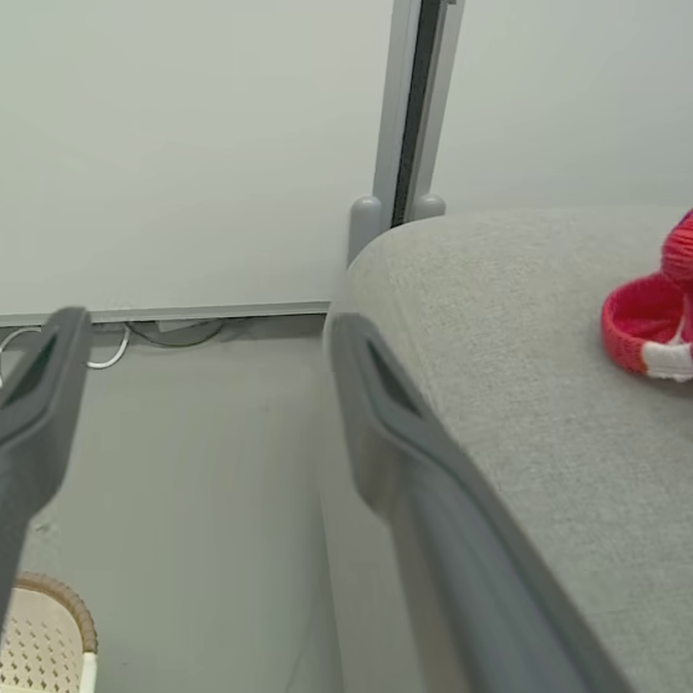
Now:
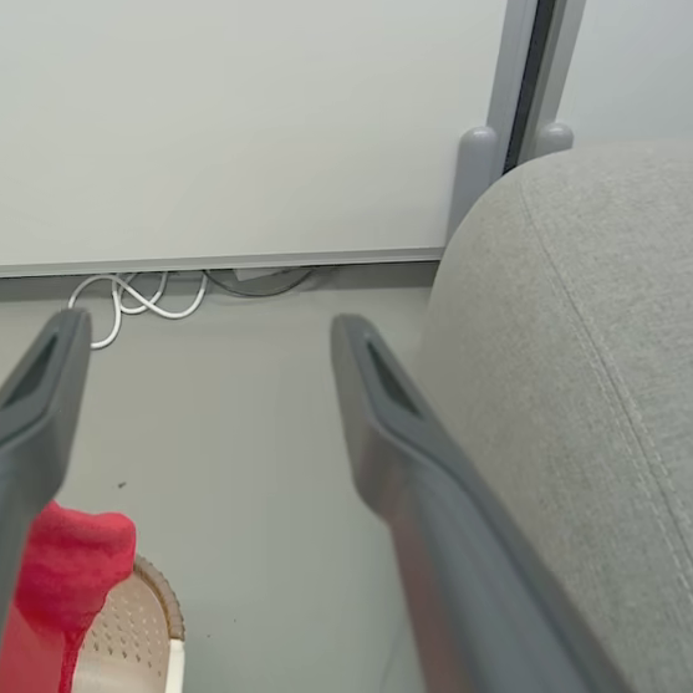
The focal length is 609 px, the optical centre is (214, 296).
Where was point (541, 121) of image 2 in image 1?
[418, 192]
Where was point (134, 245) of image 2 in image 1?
[60, 299]
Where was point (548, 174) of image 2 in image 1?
[404, 240]
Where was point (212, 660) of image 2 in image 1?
[118, 685]
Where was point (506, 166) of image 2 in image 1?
[393, 229]
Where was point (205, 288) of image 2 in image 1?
[128, 339]
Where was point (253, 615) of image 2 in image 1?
[166, 642]
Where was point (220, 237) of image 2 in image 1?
[142, 291]
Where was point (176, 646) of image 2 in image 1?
[89, 659]
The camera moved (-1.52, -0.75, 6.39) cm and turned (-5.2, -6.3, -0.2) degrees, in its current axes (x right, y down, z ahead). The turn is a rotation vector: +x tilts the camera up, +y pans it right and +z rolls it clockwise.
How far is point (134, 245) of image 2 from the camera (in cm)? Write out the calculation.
Same point in image 1: (60, 299)
Lens distortion: small
Without the rotation = (60, 299) rotated by (5.2, 6.3, 0.2) degrees = (129, 244)
Disparity in x = 129 - 134 = -5 px, too small to triangulate
Depth ≈ 80.9 cm
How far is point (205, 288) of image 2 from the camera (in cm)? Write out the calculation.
Same point in image 1: (128, 339)
Lens distortion: small
Without the rotation = (128, 339) rotated by (5.2, 6.3, 0.2) degrees = (196, 283)
Disparity in x = 196 - 205 = -9 px, too small to triangulate
Depth ≈ 88.2 cm
